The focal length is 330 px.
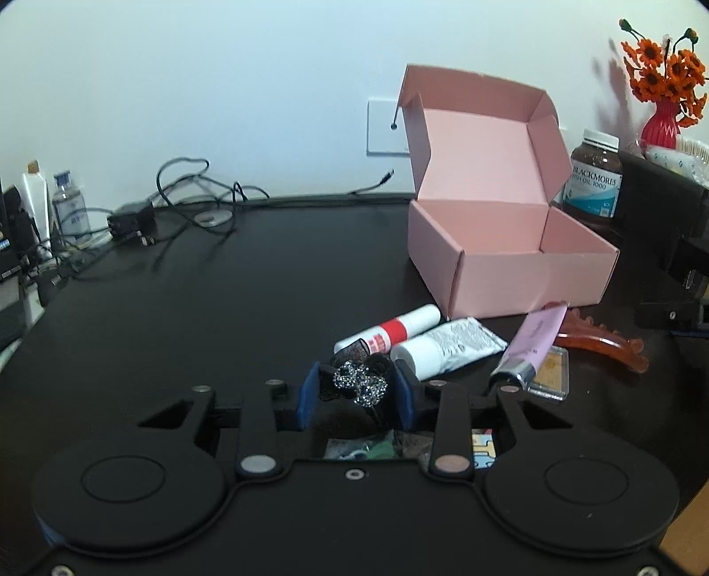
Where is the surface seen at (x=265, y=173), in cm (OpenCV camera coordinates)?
(-14.9, -19.2, 51.4)

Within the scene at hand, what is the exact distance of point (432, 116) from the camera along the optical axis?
0.30m

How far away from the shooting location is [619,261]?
1.164ft

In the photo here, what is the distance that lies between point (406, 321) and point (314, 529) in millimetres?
178

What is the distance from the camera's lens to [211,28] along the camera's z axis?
37.3cm

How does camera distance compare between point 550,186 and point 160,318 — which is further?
point 550,186

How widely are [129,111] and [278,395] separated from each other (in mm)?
589

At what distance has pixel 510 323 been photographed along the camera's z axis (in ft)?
0.78

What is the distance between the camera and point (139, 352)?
0.20 metres

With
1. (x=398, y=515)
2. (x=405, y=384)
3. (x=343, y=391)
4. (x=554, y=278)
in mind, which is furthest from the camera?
(x=554, y=278)

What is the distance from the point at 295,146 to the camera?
19.66 inches

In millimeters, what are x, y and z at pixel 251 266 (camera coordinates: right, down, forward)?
(-101, -22, 316)

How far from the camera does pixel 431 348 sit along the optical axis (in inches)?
7.30

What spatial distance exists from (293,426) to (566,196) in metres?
0.56

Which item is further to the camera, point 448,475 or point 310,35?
point 310,35

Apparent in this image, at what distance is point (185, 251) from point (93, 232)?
29.5 centimetres

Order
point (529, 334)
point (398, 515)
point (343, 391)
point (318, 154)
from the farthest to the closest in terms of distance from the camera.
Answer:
point (318, 154) > point (529, 334) > point (343, 391) > point (398, 515)

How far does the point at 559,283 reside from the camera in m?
0.24

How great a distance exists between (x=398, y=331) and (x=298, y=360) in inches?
2.63

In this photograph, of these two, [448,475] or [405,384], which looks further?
[405,384]

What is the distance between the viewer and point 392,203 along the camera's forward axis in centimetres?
49.6

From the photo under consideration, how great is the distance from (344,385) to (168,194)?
526 mm

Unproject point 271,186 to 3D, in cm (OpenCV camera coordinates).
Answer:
(-13.9, -17.2, 52.5)
